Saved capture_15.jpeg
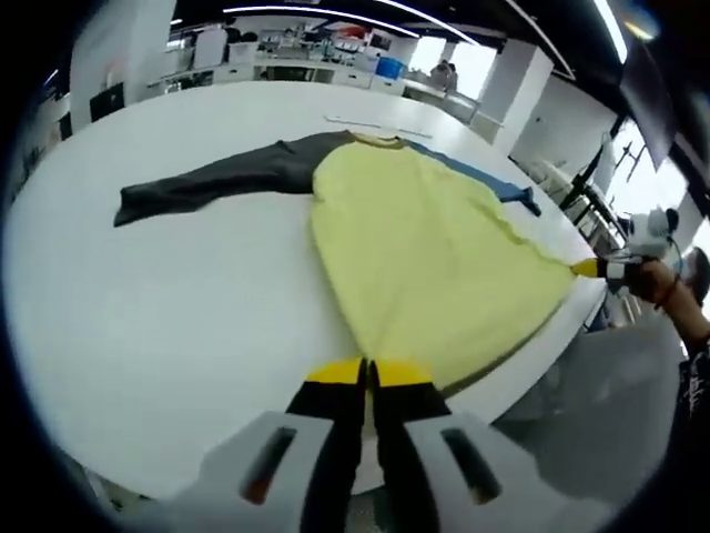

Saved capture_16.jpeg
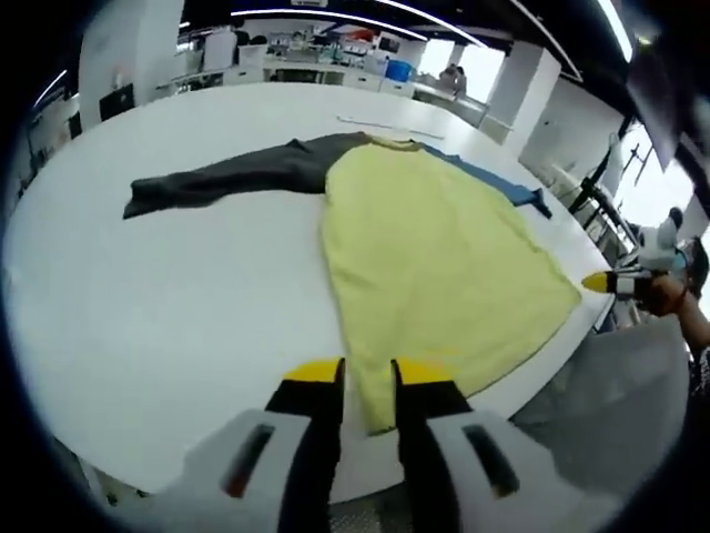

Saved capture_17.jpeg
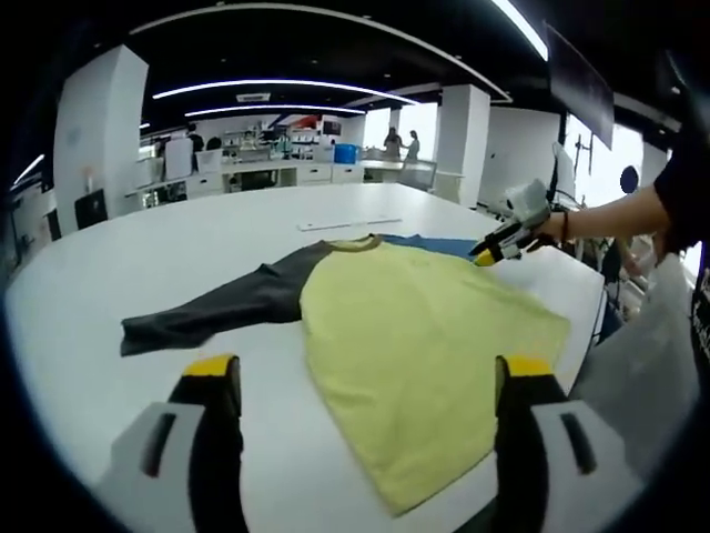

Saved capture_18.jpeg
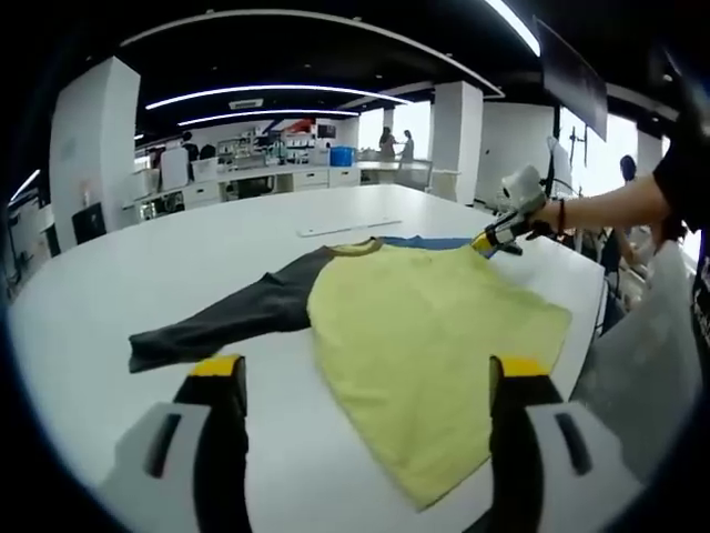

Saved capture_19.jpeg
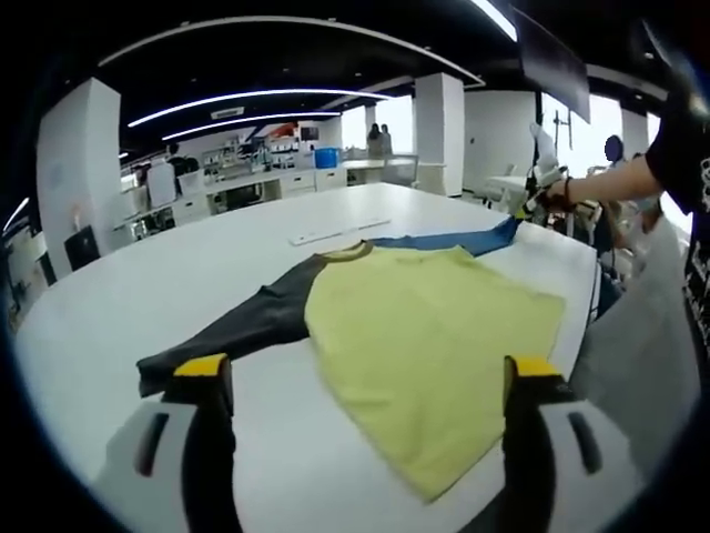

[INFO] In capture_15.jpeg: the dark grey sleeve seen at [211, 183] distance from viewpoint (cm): 22
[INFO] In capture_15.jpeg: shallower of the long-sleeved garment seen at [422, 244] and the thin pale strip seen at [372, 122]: long-sleeved garment
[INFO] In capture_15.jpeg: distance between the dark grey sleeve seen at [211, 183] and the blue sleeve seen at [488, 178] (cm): 55
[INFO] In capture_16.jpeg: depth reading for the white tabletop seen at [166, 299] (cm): 14
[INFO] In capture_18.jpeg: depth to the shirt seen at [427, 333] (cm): 27
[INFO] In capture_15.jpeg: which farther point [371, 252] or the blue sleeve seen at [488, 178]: blue sleeve seen at [488, 178]
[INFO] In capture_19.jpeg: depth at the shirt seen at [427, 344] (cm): 27
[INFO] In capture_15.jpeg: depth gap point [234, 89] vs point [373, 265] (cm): 37
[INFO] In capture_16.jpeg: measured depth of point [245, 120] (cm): 38
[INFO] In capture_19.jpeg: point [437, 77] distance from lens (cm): 348
